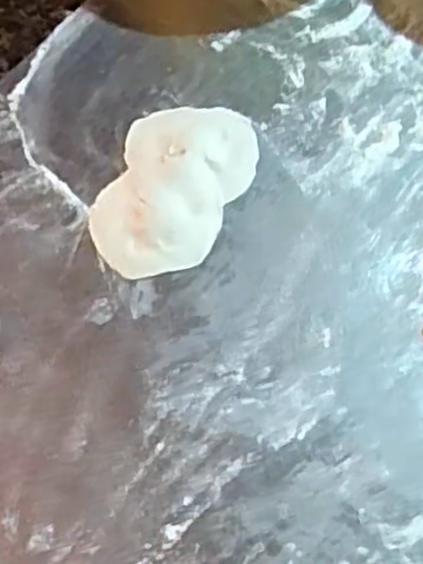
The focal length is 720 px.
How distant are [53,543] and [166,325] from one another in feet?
0.505

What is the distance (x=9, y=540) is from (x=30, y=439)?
6.2 cm

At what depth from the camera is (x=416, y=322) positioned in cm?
49.9

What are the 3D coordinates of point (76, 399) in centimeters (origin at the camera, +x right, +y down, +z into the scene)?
(-8.9, 7.8, 50.0)

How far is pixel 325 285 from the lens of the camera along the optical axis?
51.6 centimetres

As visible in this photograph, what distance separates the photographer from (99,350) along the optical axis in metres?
0.513

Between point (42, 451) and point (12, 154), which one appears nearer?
point (42, 451)

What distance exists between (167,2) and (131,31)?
4.3cm

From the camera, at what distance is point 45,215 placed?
557 mm

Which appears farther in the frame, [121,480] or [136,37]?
[136,37]

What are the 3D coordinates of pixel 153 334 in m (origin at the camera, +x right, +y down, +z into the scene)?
(-0.040, 0.036, 0.514)

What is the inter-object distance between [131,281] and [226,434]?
13.0 cm

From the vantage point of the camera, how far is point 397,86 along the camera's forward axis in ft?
1.889

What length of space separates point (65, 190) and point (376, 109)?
25.6 cm

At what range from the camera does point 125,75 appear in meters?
0.602

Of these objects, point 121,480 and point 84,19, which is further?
point 84,19

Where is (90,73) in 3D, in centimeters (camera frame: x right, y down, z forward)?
(-10.1, -17.5, 60.3)

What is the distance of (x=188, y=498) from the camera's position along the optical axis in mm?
470

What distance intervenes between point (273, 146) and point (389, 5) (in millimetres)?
179

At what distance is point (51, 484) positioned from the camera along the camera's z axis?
482 millimetres

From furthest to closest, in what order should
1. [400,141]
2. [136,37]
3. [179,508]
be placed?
[136,37], [400,141], [179,508]

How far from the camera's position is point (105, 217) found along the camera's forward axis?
548 millimetres

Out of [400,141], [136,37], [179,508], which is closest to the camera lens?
[179,508]
